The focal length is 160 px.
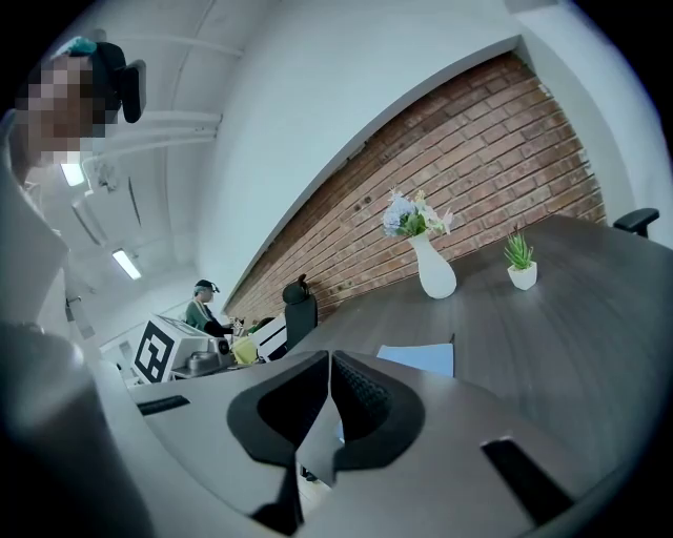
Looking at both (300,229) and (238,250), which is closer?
(300,229)

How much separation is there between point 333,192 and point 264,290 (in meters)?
1.369

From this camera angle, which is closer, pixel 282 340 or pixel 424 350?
pixel 424 350

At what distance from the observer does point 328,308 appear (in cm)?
121.8

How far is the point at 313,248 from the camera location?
109.2 centimetres

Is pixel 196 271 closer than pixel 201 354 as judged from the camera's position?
No

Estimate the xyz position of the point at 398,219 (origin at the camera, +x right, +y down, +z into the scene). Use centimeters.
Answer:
(15.9, -13.4, 35.9)

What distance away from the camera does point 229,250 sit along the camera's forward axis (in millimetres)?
1683

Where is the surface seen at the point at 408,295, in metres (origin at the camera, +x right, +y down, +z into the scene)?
(0.294, 0.085, 0.578)

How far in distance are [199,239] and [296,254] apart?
8.397 ft

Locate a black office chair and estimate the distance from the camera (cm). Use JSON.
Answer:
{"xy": [299, 308], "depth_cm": 107.7}

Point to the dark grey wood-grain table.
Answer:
(568, 326)

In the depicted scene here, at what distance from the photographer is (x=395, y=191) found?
0.671m

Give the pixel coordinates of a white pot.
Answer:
(521, 275)

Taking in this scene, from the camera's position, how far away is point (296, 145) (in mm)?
721

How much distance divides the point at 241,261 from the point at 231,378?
1.785 meters

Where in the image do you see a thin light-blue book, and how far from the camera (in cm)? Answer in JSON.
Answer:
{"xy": [422, 360], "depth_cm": 25.8}

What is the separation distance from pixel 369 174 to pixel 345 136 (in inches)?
8.62

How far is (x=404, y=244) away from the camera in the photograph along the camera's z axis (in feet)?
2.426

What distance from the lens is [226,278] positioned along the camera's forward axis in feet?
6.919

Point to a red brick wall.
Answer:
(472, 159)

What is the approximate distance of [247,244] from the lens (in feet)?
4.506
